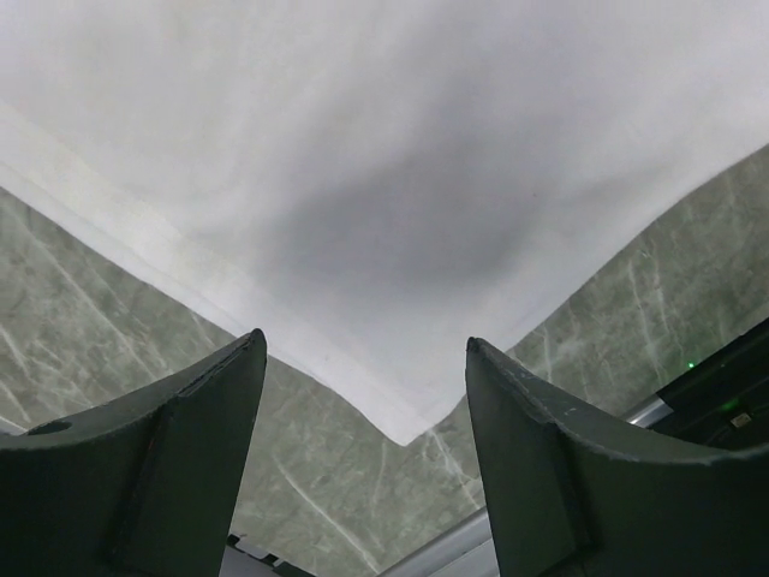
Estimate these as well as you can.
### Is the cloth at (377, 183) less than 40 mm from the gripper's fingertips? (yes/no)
No.

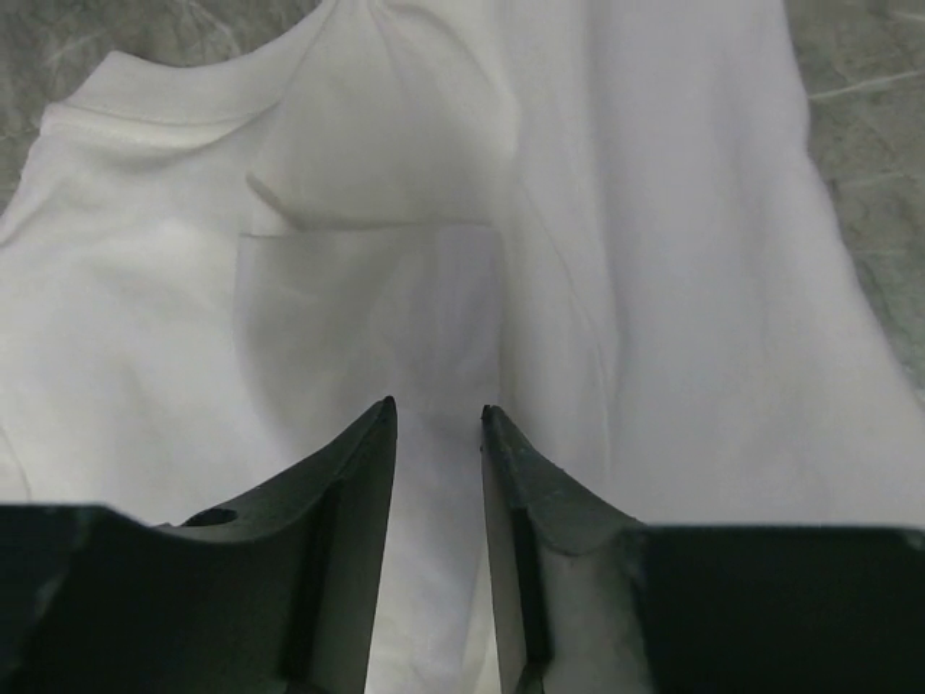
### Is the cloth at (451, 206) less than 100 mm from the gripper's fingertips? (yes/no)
Yes.

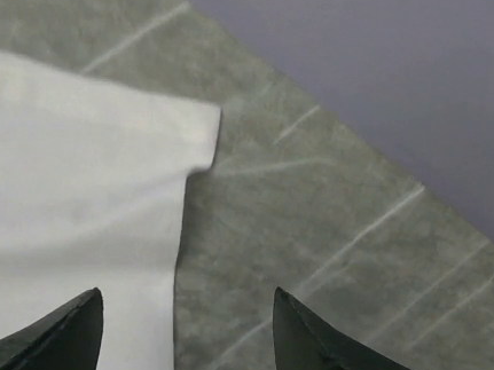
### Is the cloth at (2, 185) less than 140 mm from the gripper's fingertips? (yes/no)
Yes.

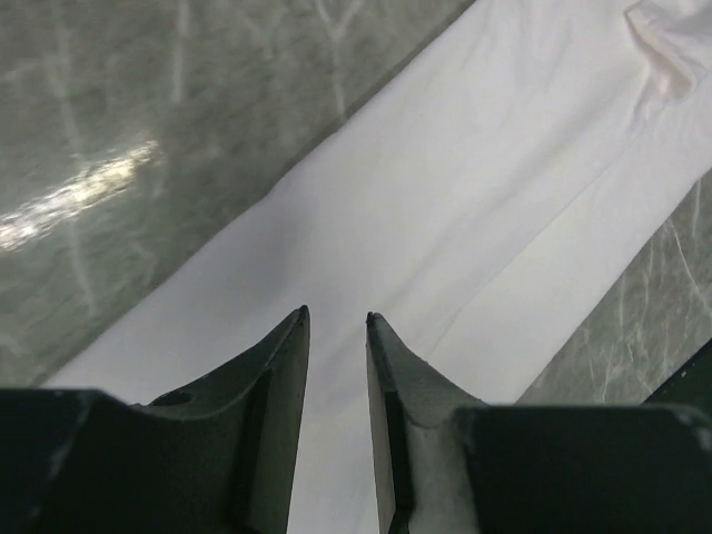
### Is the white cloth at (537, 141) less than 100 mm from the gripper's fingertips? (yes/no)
No.

